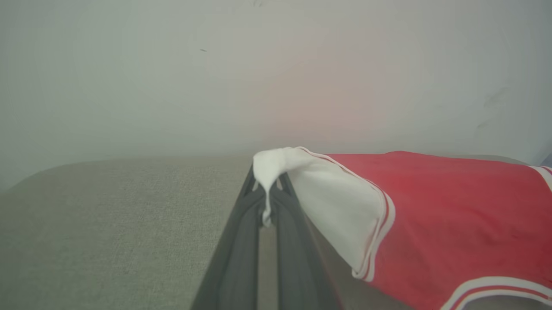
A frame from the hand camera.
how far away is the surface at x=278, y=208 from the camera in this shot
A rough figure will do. It's 8 cm away.
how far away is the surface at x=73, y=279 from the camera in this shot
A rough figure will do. It's 18 cm away.
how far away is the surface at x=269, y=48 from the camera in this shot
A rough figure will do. It's 44 cm away.
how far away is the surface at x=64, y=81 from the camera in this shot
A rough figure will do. It's 41 cm away.
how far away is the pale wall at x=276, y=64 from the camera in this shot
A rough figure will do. It's 46 cm away.
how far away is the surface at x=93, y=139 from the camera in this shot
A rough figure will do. It's 49 cm away.
